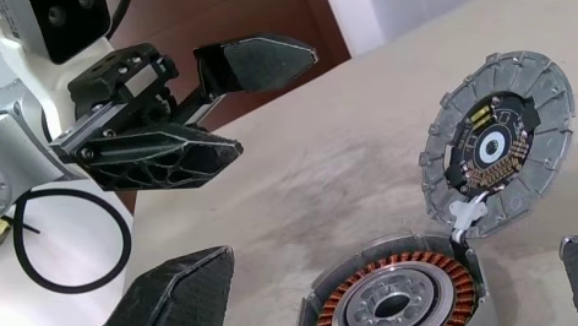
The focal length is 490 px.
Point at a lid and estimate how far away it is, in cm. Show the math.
Pixel: (499, 141)
Edge pixels: (428, 214), (563, 73)
Span in the image = sqrt((563 - 428)^2 + (214 - 73)^2) = 195 px
Physical span: about 7.5 cm
Depth = focal length * physical span / span in the image = 490 * 7.5 / 195 = 18.8 cm
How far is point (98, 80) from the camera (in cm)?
20.2
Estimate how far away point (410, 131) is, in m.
0.372
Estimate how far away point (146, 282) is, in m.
0.076
